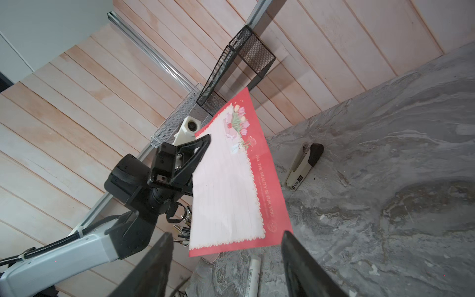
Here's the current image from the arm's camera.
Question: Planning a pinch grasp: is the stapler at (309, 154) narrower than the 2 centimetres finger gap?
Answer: No.

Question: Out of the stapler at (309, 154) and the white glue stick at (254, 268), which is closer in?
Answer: The white glue stick.

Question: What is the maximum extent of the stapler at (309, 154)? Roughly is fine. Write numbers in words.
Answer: Fifteen centimetres.

